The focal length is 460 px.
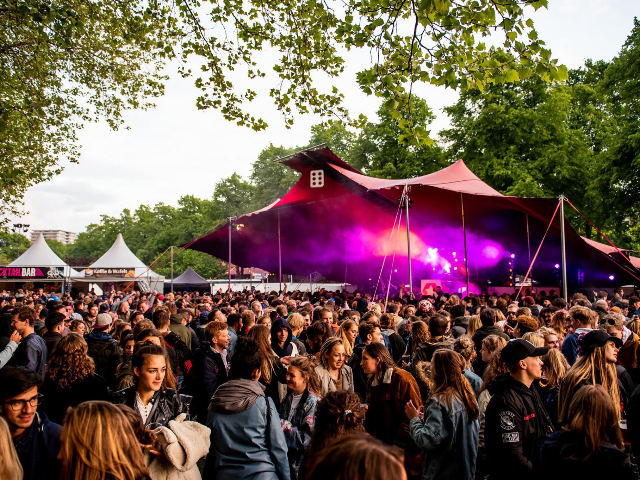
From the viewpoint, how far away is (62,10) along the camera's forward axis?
524cm

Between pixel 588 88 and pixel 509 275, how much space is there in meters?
12.1

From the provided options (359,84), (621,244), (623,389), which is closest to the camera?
(623,389)

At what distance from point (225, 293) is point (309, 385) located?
1449cm

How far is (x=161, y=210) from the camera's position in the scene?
2334 inches

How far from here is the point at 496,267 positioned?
2153cm

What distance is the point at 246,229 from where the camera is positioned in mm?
21355

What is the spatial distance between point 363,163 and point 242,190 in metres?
16.5

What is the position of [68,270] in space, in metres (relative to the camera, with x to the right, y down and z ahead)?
(-16.13, 1.99, 29.92)

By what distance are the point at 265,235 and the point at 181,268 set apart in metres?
32.7

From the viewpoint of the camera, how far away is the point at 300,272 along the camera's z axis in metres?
26.2

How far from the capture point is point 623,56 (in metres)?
20.5

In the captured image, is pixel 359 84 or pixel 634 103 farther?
pixel 634 103

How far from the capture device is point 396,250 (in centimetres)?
2353

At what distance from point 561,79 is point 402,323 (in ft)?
12.8

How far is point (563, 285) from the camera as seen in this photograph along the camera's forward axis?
1110 centimetres

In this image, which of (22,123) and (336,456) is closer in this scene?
(336,456)

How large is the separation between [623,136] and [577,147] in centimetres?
363

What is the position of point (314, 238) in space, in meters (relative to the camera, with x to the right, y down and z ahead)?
(-0.29, -0.05, 22.91)

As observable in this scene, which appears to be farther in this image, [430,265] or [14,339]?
[430,265]

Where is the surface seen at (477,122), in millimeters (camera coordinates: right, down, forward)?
(8582, -6377, 25039)

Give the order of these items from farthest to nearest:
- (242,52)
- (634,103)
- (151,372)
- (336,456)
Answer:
(634,103) → (242,52) → (151,372) → (336,456)

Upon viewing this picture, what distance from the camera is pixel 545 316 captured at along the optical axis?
671 centimetres
